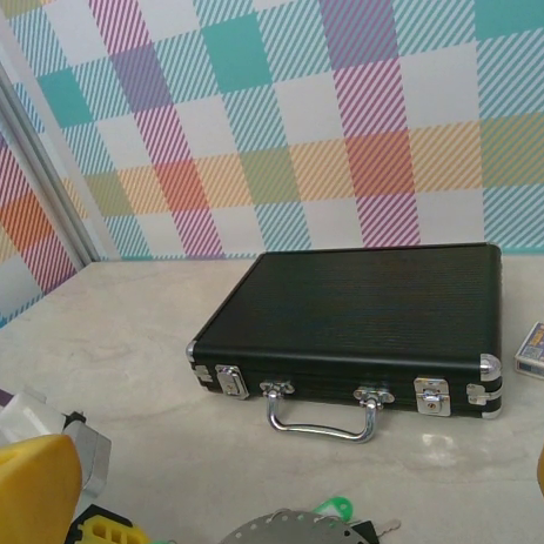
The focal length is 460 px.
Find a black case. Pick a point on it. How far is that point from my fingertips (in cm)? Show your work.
Where the fingertips would meet: at (307, 457), depth ≈ 9.3 cm
Black case: at (401, 322), depth ≈ 42.3 cm
Ahead = object depth - fingertip depth = 42.3 - 9.3 = 33.0 cm
Right of the fingertips ≈ 9.1 cm
Down from the fingertips ≈ 0.1 cm
Straight-line distance = sqrt(ahead^2 + right^2 + down^2) = sqrt(33.0^2 + 9.1^2 + 0.1^2) = 34.2 cm
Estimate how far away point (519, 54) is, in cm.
51.0
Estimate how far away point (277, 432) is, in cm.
43.1
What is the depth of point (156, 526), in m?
0.38
